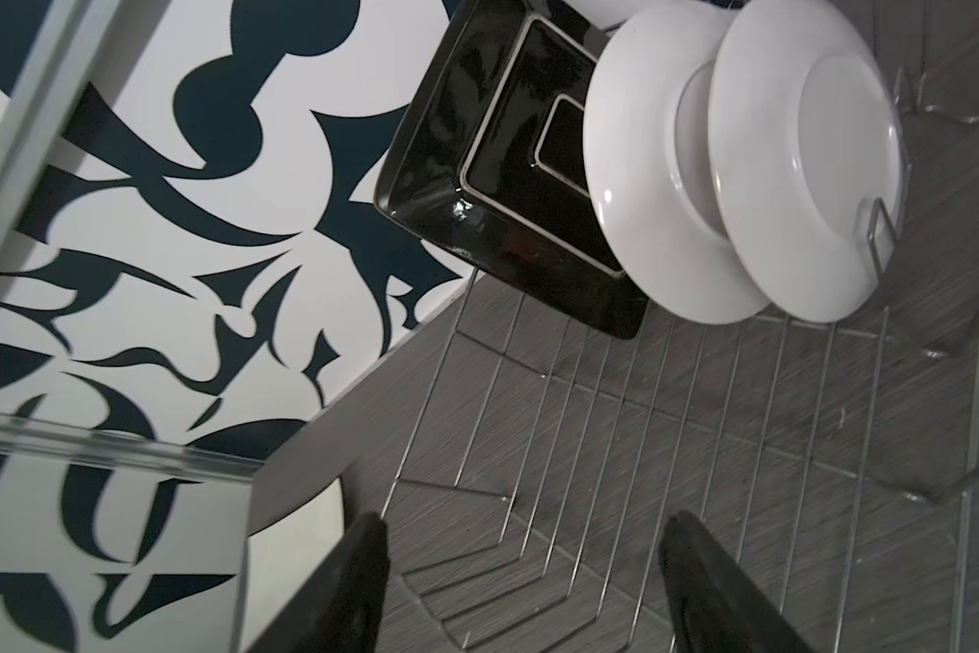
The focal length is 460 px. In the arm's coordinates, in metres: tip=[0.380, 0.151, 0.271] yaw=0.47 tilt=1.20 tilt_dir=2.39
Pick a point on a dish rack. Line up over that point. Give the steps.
Dish rack: at (739, 425)
Where the gripper would land: (829, 574)
Offset right in the picture ≈ -0.026 m
Offset up in the picture ≈ 0.083 m
Picture right, in the arm's axes = (cos(yaw), sin(yaw)) = (cos(0.47), sin(0.47)) = (0.892, 0.453)
Picture up, in the arm's axes = (-sin(yaw), cos(yaw)) = (-0.453, 0.892)
Move = offset right × picture right + offset up × picture up = -0.026 × (0.892, 0.453) + 0.083 × (-0.453, 0.892) = (-0.061, 0.062) m
Goal = tip + move = (0.380, 0.151) + (-0.061, 0.062) = (0.319, 0.213) m
Distance to move = √((-0.061)² + 0.062²) = 0.087 m
Lined up before moving (within 0.02 m)? 0.087 ≥ 0.02, so no
